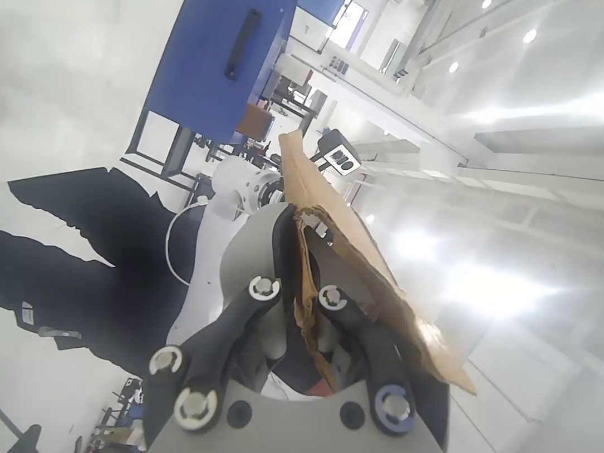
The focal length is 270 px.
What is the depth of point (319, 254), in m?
0.111
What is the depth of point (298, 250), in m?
0.117
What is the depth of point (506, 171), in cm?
470.8
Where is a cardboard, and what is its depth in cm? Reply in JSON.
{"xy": [417, 331], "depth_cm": 7.8}
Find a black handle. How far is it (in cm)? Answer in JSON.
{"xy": [252, 21], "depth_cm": 51.5}
